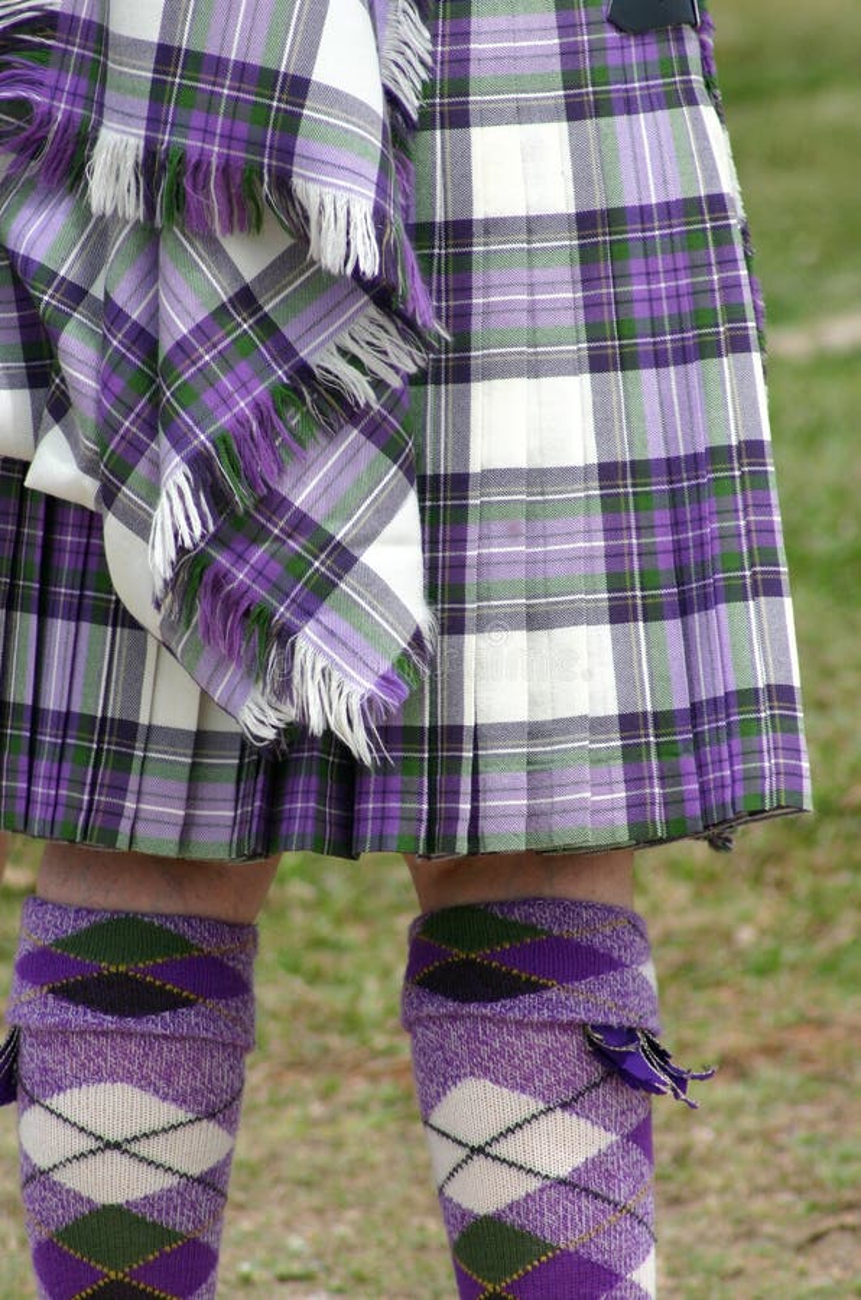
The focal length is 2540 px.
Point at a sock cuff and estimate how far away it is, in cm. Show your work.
Location: (532, 965)
Endpoints: (408, 962), (653, 968)
Apparent size = √((653 − 408)² + (968 − 962)²) = 245 px
Real size ≈ 12.0 cm
Distance from the camera = focal length × real size / apparent size = 2540 × 12.0 / 245 = 124.4 cm
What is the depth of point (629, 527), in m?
1.219
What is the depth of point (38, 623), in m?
1.238
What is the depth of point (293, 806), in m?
1.202
